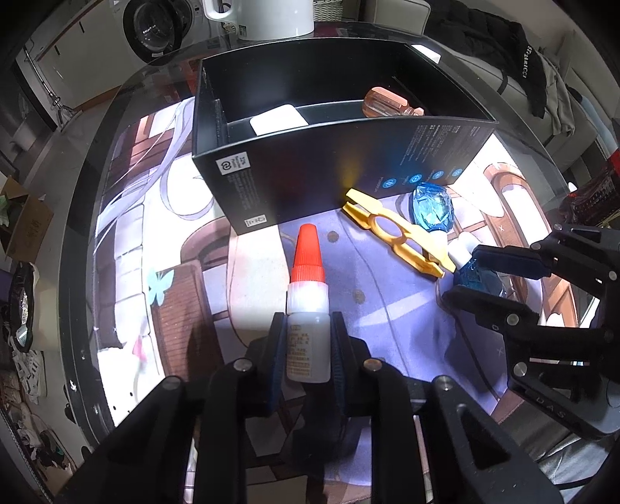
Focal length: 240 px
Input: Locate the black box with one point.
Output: <349, 163>
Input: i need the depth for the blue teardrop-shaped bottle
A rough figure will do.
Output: I can't spot any blue teardrop-shaped bottle.
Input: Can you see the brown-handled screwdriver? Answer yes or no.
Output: yes
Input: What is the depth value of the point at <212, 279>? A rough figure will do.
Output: 14 centimeters
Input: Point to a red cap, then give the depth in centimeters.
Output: <308, 258>, 13 centimeters
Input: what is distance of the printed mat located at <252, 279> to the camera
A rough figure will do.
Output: 14 centimeters
